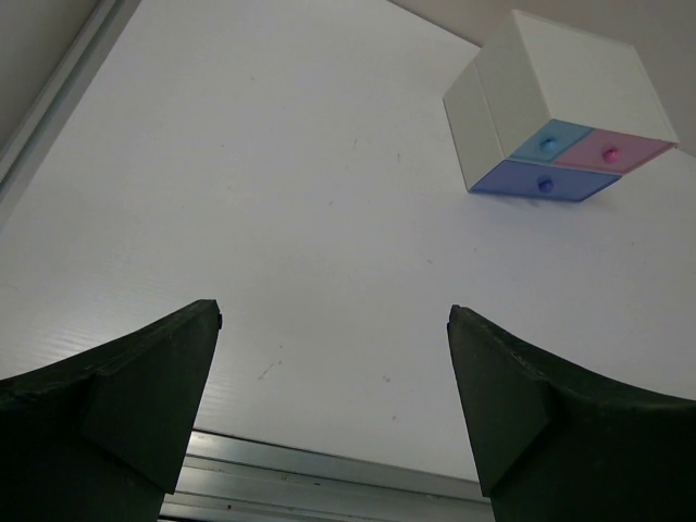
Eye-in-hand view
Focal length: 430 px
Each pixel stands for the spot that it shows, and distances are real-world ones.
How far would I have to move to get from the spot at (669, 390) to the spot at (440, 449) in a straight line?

39.2 centimeters

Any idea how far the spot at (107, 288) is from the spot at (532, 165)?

51.5 centimeters

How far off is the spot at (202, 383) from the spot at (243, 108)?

45.2 centimeters

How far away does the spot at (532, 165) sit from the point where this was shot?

55.6 centimeters

